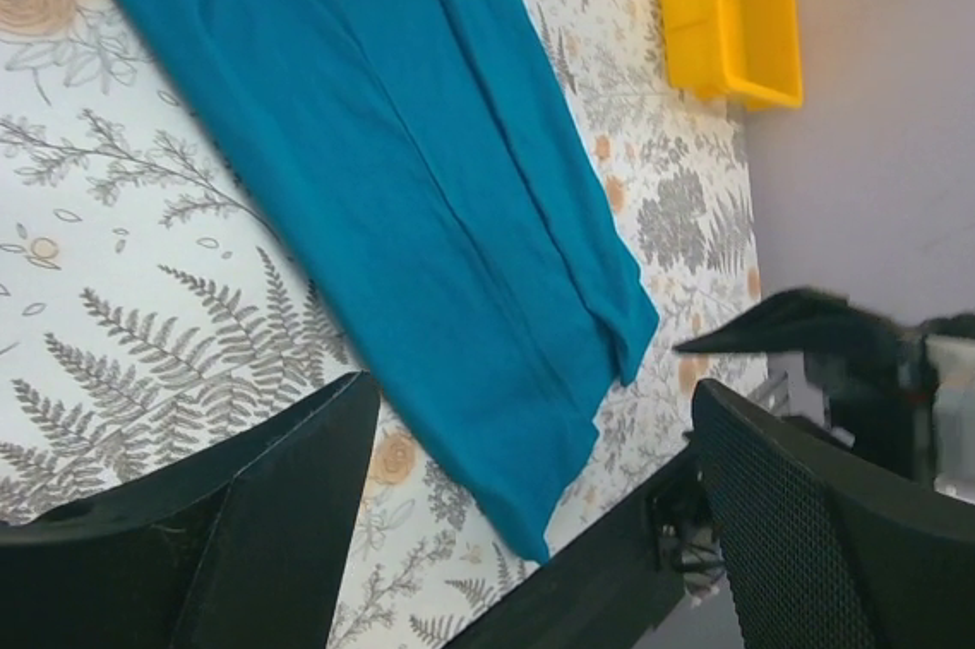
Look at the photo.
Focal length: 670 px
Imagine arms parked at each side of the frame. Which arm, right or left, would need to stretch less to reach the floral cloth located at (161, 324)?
left
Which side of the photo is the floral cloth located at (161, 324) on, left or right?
left
